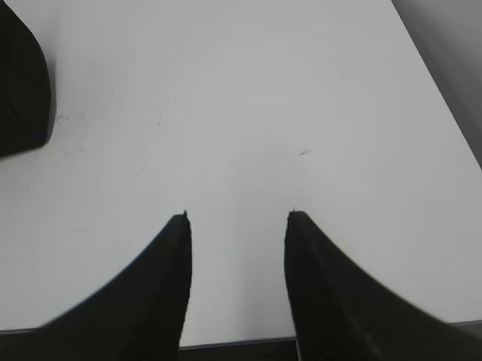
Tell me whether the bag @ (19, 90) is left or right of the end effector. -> Left
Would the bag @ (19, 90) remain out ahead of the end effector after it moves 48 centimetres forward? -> No
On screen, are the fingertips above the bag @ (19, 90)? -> No
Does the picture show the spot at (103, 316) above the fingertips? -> No
